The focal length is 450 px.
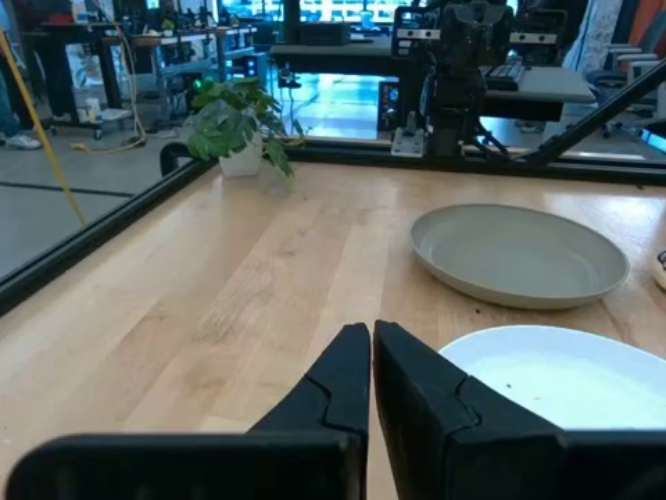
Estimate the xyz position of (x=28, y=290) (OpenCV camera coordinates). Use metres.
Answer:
(-0.268, 0.036, 0.385)

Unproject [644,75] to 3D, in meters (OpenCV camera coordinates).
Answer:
(0.449, -0.251, 0.652)

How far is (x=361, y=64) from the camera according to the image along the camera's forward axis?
1121mm

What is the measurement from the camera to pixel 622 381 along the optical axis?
11.69 inches

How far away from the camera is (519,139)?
78.6 centimetres

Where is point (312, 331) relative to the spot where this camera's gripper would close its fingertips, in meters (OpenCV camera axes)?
(-0.024, 0.044, 0.245)

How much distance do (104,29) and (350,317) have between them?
3.843m

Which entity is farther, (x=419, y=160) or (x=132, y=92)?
(x=132, y=92)

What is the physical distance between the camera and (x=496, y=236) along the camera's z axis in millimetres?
492

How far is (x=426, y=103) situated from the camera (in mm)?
689

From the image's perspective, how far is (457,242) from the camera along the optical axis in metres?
0.480

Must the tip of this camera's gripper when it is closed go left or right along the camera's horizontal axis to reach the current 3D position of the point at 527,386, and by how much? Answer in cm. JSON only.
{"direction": "right", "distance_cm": 12.0}

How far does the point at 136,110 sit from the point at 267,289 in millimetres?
3751

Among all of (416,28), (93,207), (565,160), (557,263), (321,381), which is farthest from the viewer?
(93,207)

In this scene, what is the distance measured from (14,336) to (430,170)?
590 mm

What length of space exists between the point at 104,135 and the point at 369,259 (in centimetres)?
372.3

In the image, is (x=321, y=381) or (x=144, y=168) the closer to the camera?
(x=321, y=381)

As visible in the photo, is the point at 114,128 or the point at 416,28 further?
the point at 114,128

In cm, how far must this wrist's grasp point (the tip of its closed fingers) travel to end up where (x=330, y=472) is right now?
7.4

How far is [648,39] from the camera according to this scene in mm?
3581

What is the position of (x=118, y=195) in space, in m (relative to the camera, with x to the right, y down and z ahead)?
(-1.220, -0.311, 2.522)

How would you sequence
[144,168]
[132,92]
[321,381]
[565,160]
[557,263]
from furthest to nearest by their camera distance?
[132,92] → [144,168] → [565,160] → [557,263] → [321,381]

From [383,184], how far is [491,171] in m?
0.183

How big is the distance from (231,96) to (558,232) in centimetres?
46.1

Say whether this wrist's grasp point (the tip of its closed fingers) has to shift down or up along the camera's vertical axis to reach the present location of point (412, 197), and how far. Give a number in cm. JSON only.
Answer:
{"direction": "up", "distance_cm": 9.0}

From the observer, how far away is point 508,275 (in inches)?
16.81

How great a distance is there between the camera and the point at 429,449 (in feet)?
0.221
